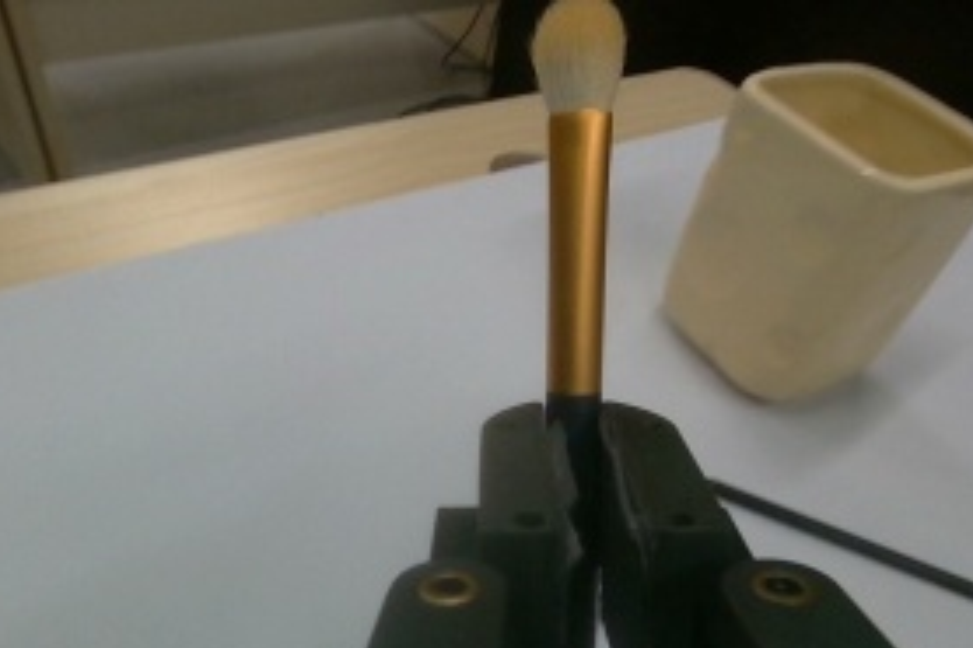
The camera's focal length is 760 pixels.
* **the cup width:** 0.101 meters
* **nearer the camera, the brush at column 575, row 366 or the cup:** The brush
